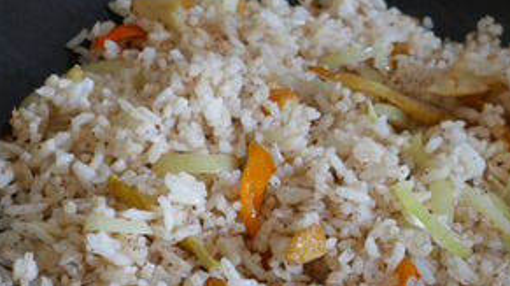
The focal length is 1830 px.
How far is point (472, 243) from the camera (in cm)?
69.3
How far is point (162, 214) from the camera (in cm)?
65.6
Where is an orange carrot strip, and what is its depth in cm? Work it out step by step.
Pixel: (255, 185)
Opposite edges: (249, 234), (258, 143)
Apparent span = √((258 - 249)² + (234 - 143)²) = 91 px
Actual span ≈ 3.4 cm
Depth = focal length × actual span / apparent span = 1830 × 3.4 / 91 = 68.4 cm
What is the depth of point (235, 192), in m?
0.677
